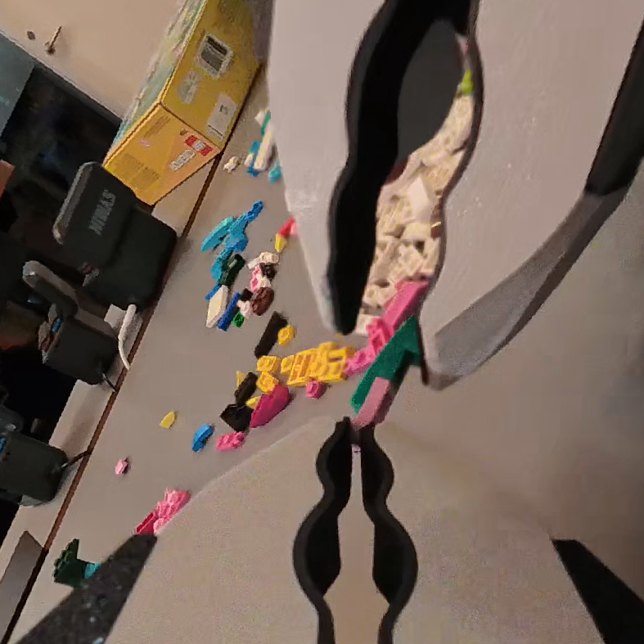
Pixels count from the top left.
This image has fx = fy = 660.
Query: Any idea how far the surface at (478, 559) is from the surface at (605, 19)?
Result: Approximately 7.9 cm.
Query: Depth estimate for the surface at (276, 24), please.
Result: Its depth is about 14.2 cm.
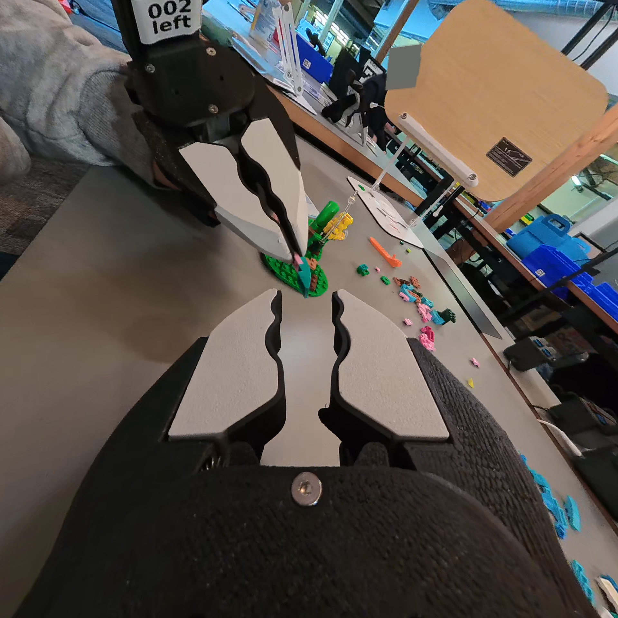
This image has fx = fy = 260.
Query: Any idea how far the surface at (390, 609) is from the surface at (355, 71)?
Result: Approximately 103.0 cm.
Query: Depth estimate for the surface at (297, 379), please.
Result: Its depth is about 18.9 cm.
